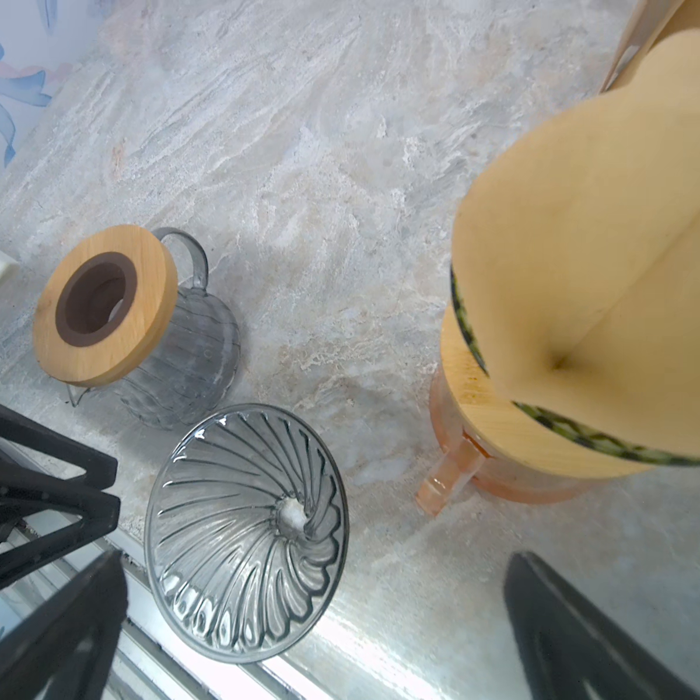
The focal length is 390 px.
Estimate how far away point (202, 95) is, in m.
0.458
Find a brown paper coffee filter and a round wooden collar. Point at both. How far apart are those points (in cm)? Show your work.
Brown paper coffee filter: pixel (679, 251), depth ≈ 12.2 cm
Round wooden collar: pixel (108, 300), depth ≈ 24.9 cm
Gap in the image plane ≈ 24.6 cm
Depth gap = 24.9 - 12.2 = 12.7 cm
Straight-line distance = √(gap in the image plane² + depth gap²) = √(24.6² + 12.7²) = 27.7 cm
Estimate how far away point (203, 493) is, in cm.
23.0
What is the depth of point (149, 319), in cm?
22.3
